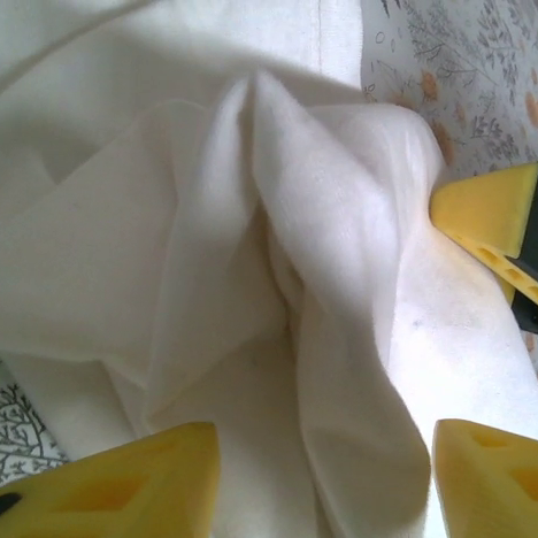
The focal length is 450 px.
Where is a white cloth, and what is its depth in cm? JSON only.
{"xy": [107, 267], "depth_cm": 11.1}
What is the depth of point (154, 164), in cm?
12.2
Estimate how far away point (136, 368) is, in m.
0.112
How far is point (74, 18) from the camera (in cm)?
12.5
